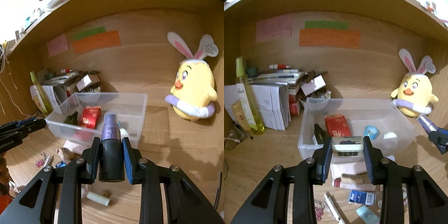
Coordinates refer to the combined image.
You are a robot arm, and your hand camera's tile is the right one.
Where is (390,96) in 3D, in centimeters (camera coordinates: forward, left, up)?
(46.7, -24.9, 7.4)

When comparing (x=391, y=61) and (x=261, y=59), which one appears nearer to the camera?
(x=261, y=59)

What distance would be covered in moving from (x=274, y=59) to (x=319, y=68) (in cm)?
17.2

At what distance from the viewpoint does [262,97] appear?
234mm

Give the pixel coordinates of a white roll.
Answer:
(390, 135)

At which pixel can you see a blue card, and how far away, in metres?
(361, 197), 0.154 metres

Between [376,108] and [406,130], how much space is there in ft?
0.411

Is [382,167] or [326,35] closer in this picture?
[382,167]

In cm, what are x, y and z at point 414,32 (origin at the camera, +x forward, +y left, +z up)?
(28.3, -32.0, 34.1)

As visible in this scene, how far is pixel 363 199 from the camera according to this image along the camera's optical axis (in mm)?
151

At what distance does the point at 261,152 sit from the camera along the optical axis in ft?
0.731

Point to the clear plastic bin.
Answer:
[305,125]

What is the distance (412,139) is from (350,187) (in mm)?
180

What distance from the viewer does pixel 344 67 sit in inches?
14.82

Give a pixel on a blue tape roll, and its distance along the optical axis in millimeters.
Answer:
(370, 131), 286 millimeters

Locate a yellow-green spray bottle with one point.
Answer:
(248, 103)

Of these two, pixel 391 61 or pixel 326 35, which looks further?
pixel 391 61

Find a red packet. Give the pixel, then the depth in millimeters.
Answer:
(337,125), 291 millimeters

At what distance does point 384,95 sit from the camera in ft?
1.514

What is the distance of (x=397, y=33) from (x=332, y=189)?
533 millimetres

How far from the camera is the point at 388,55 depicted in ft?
1.174

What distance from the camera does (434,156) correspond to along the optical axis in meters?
0.216

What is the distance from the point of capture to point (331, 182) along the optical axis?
0.188m
